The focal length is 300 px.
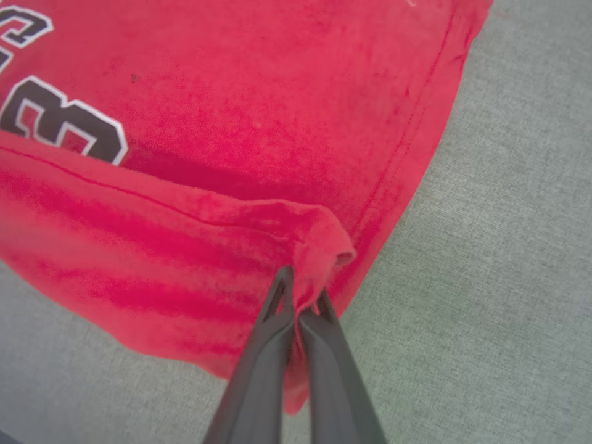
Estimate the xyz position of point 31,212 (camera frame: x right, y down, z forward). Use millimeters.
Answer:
(-132, -5, 147)

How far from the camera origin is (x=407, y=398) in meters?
0.15

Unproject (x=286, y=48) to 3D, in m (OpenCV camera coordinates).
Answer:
(-0.005, -0.092, 0.159)

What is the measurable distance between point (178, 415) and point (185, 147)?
0.14 m

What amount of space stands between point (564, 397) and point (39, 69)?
1.082 ft

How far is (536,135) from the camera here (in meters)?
0.16

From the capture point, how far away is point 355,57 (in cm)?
15.6

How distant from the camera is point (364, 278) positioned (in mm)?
152

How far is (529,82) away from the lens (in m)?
0.16

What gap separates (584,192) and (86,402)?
29.0cm

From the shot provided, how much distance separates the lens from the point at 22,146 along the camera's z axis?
0.473 feet

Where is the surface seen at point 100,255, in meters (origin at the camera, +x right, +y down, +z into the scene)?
(-0.096, 0.017, 0.147)

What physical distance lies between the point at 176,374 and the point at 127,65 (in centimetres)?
16.8

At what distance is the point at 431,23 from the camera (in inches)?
6.17

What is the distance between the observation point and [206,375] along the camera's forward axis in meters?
0.16

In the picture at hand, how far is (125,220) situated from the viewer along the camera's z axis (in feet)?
0.47

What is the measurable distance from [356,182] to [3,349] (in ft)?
0.72

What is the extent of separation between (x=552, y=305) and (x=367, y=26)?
0.17m
